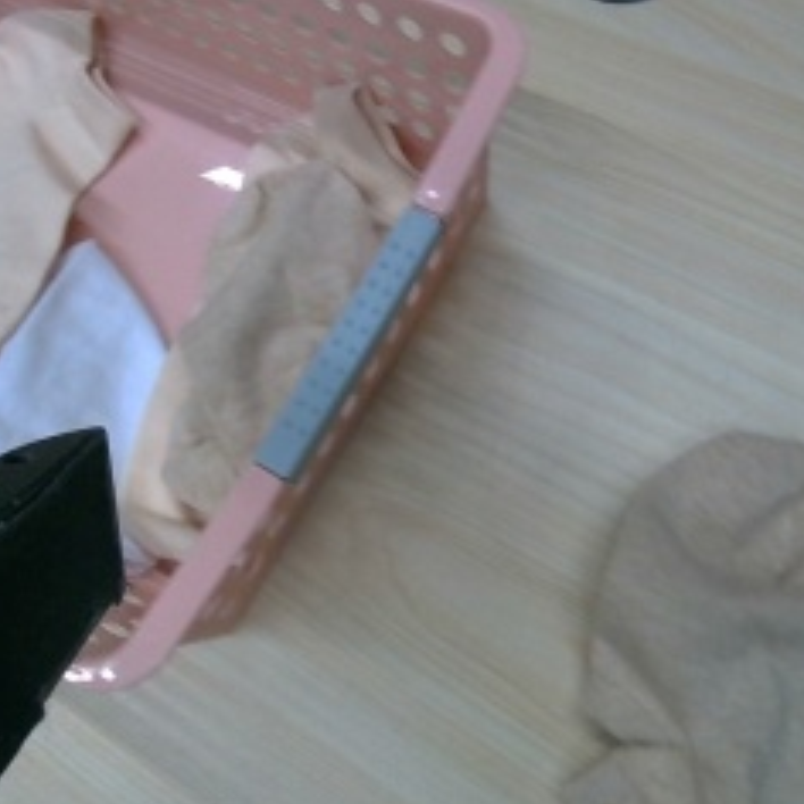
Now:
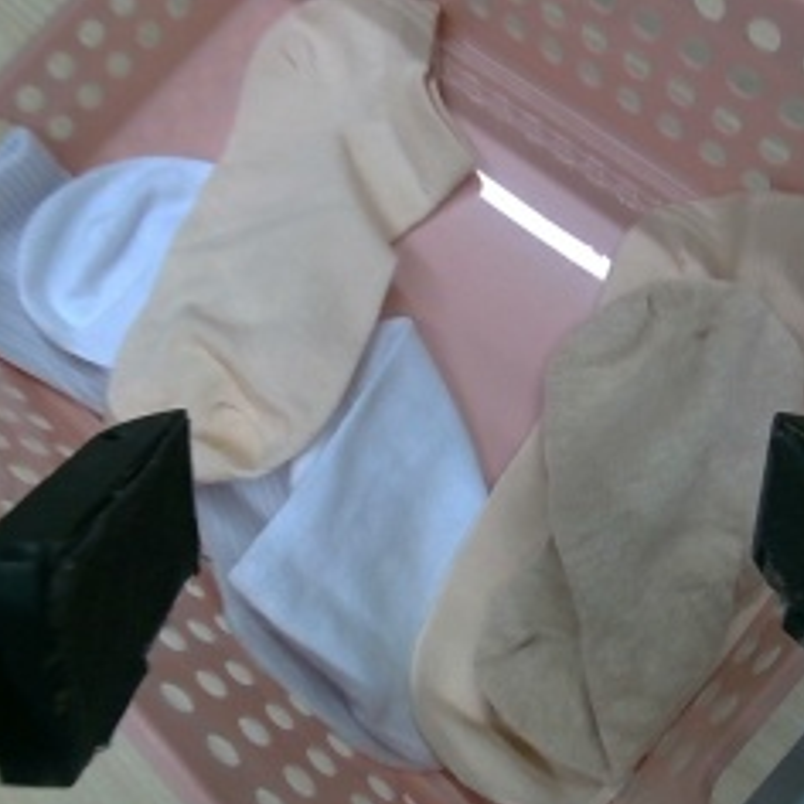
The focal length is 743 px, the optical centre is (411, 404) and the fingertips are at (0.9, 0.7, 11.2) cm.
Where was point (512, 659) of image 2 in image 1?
[186, 457]
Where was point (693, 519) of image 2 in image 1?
[286, 316]
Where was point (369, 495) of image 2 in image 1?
[65, 364]
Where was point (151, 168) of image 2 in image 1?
out of view
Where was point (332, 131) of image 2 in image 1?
[24, 120]
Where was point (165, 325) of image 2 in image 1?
out of view
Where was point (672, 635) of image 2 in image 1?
[282, 401]
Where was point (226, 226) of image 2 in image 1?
out of view
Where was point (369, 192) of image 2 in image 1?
[56, 158]
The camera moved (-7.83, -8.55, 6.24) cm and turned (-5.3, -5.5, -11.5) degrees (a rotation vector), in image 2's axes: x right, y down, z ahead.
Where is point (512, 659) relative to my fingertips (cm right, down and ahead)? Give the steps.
Match in image 1: (186, 457)
Lens distortion: small
With the camera's turn undone = (186, 457) rotated by (5.3, 5.5, 11.5) degrees = (262, 350)
Disparity in y = 350 - 659 = -309 px
Pixels from centre = 350 - 404 = -54 px
Depth = (focal length * move down - pixels from centre * move ahead) / disparity = (743 * (-8.55) - (-54) * 6.24) / (-309) = (-6352.65 - (-336.96)) / (-309) = -6015.69 / (-309) = 19.5 cm
Right of the camera = (x - centre x) * depth / focal length = (512 - 411) * 19.5 / 743 = 2.7 cm
Down from the camera = (y - centre y) * depth / focal length = (659 - 404) * 19.5 / 743 = 6.7 cm
Offset = (right, down, depth) - fingertips = (2.7, 6.7, 19.5) - (0.9, 0.7, 11.2) = (1.8, 6.0, 8.3) cm
Would closing now pinch that exact spot? no
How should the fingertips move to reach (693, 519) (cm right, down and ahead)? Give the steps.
Match in image 1: (286, 316)
Lens distortion: small
With the camera's turn undone = (286, 316) rotated by (5.3, 5.5, 11.5) degrees = (384, 231)
Disparity in x = 384 - 693 = -309 px
Pixels from centre = 384 - 411 = -27 px
Depth = (focal length * move right - pixels from centre * move ahead) / disparity = (743 * (-7.83) - (-27) * 6.24) / (-309) = (-5817.69 - (-168.48)) / (-309) = -5649.21 / (-309) = 18.3 cm
Right of the camera = (x - centre x) * depth / focal length = (693 - 411) * 18.3 / 743 = 6.9 cm
Down from the camera = (y - centre y) * depth / focal length = (519 - 404) * 18.3 / 743 = 2.8 cm
Offset = (right, down, depth) - fingertips = (6.9, 2.8, 18.3) - (0.9, 0.7, 11.2) = (6.0, 2.1, 7.1) cm
Would closing now pinch that exact spot? no
